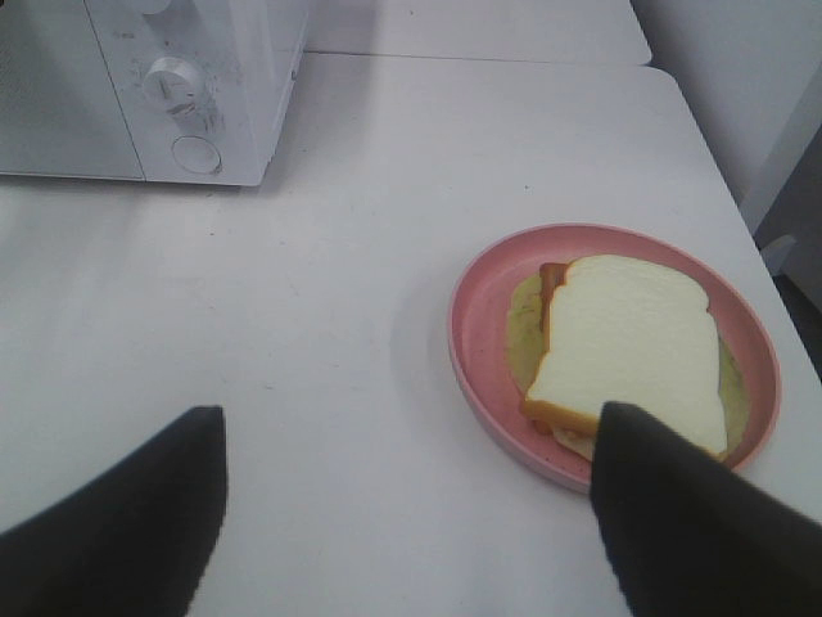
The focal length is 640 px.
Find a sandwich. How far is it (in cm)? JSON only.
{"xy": [629, 346], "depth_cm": 38.5}
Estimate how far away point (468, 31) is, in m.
0.737
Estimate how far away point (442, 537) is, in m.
0.353
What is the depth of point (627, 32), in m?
0.750
